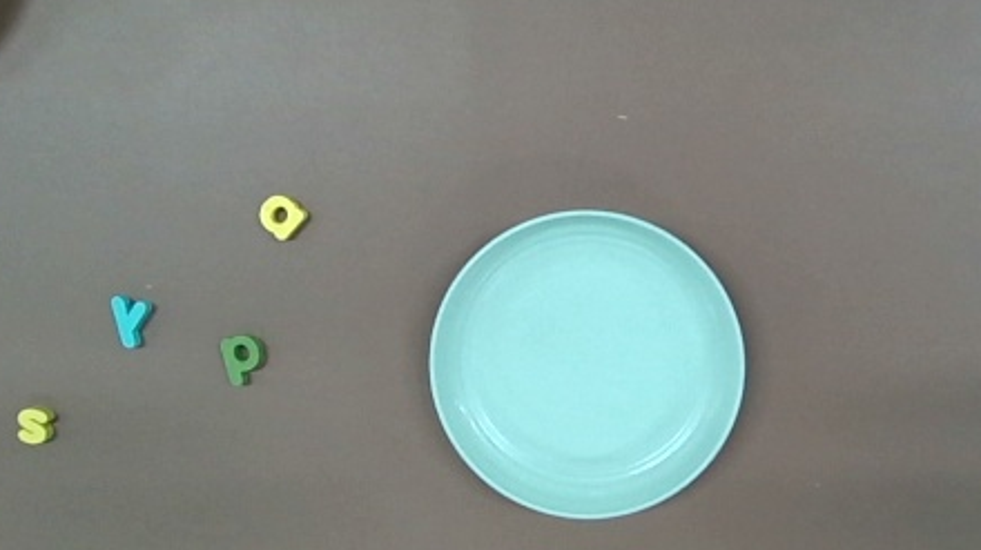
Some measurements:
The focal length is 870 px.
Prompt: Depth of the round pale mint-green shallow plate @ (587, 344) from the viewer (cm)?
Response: Close to 56.2 centimetres.

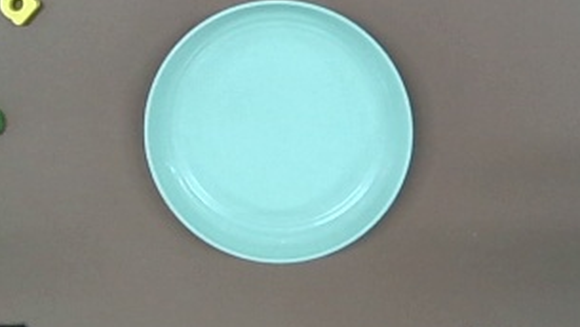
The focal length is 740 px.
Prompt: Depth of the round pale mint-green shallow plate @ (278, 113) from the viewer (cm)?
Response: Close to 56.3 centimetres.

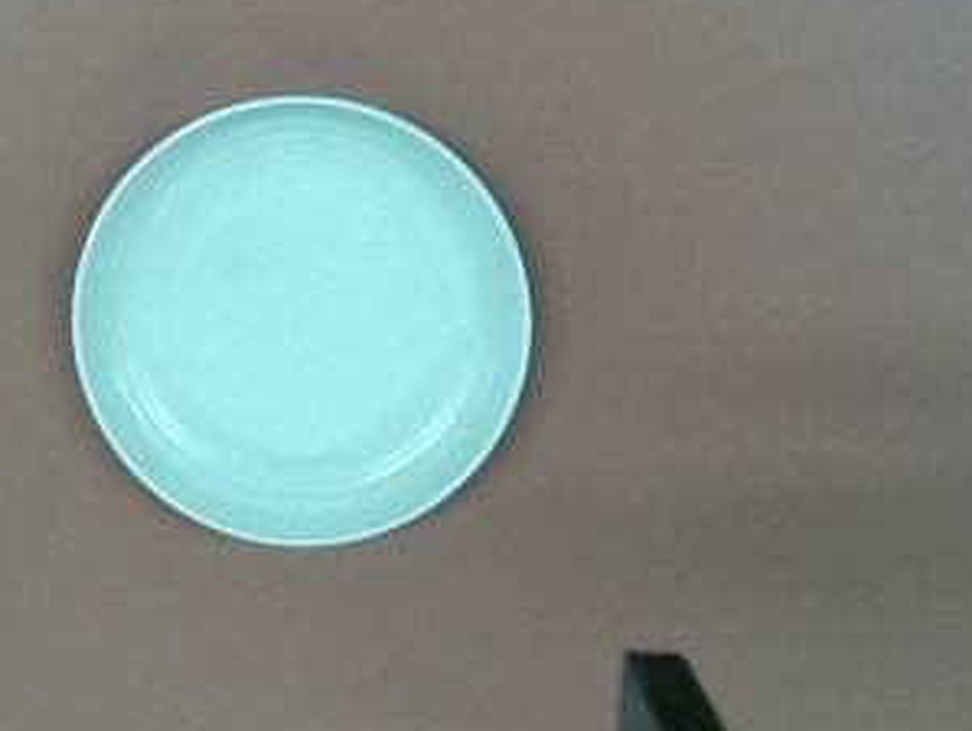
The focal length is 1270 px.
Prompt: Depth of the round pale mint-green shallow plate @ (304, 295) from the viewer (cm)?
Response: Close to 56.5 centimetres.

